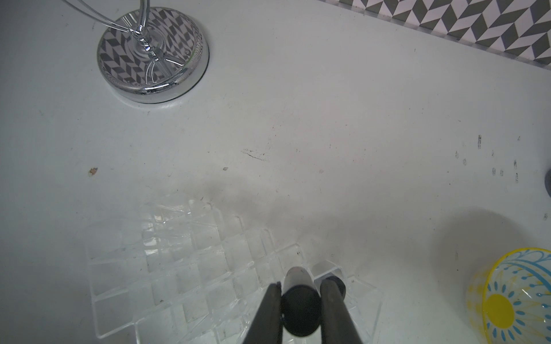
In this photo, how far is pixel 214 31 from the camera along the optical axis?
32.1cm

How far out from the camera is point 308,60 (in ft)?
1.024

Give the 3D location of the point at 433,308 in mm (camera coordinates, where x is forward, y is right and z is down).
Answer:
(222, 165, 138)

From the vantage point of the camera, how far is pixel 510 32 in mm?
296

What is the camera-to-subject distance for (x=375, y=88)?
0.303m

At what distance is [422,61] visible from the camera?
0.323 m

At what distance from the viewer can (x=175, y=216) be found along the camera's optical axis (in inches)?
9.26

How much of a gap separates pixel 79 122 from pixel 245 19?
0.292 metres

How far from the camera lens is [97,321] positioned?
0.669 feet

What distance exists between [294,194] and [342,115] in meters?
0.135

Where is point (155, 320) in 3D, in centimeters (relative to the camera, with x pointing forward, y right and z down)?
(20.6, -14.7, 14.0)

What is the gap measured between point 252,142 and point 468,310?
12.54 inches

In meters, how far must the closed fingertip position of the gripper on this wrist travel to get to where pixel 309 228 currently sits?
0.146

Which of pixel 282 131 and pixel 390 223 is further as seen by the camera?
pixel 282 131

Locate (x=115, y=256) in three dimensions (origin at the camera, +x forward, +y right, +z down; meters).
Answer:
(0.221, -0.203, 0.082)

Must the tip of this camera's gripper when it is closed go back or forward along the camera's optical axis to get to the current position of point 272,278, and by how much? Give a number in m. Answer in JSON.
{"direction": "forward", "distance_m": 0.127}

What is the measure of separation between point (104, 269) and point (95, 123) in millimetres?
186

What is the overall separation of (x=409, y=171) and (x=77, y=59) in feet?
1.701

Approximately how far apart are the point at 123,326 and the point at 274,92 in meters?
0.324

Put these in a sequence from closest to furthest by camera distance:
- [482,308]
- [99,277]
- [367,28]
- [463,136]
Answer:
[482,308], [99,277], [463,136], [367,28]

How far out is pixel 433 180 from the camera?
0.265 metres

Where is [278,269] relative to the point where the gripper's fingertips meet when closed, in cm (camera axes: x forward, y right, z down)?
(13.0, -1.9, 4.6)

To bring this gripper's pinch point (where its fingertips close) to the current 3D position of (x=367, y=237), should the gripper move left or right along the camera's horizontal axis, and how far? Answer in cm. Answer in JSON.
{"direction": "right", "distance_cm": 9.0}

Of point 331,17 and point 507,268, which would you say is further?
point 331,17

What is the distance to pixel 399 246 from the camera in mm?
239

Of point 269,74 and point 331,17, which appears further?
point 331,17

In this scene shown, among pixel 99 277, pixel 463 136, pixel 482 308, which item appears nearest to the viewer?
pixel 482 308
